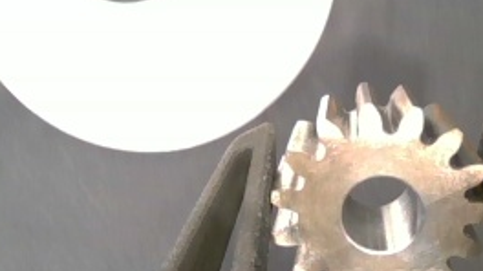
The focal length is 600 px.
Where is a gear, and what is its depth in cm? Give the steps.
Location: (383, 246)
Edge pixels: (291, 139), (450, 257)
Size in pixels = √((450 - 291)² + (257 - 139)²) = 198 px
Real size ≈ 3.7 cm
Distance = focal length × real size / size in pixels = 600 × 3.7 / 198 = 11.2 cm
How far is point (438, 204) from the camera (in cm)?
10.8
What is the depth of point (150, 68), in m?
0.213
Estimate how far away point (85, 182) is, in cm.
22.3
